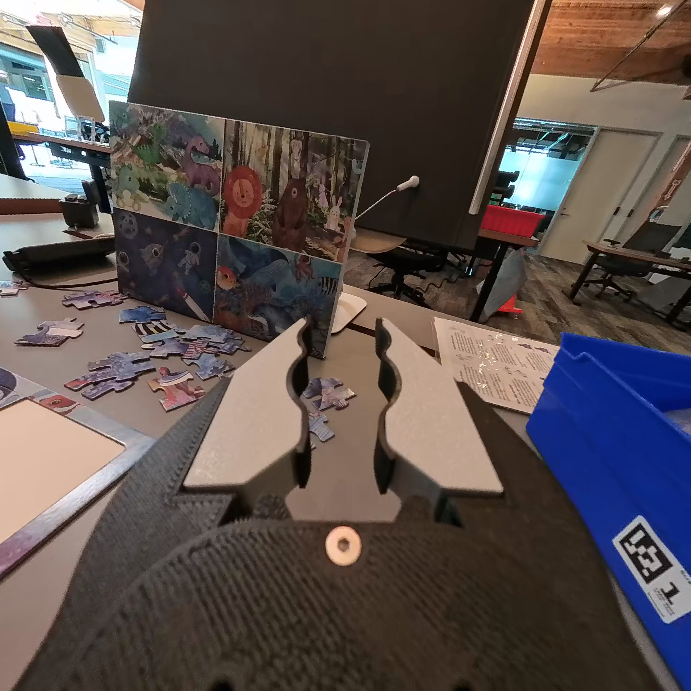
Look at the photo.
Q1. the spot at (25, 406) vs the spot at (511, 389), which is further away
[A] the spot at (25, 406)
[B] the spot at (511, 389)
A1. B

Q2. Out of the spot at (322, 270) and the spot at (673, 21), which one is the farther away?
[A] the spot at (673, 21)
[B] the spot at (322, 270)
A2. A

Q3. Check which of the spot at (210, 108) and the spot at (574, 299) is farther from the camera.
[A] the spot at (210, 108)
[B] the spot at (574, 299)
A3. B

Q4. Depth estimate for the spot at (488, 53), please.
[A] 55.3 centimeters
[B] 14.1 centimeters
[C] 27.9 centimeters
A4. C

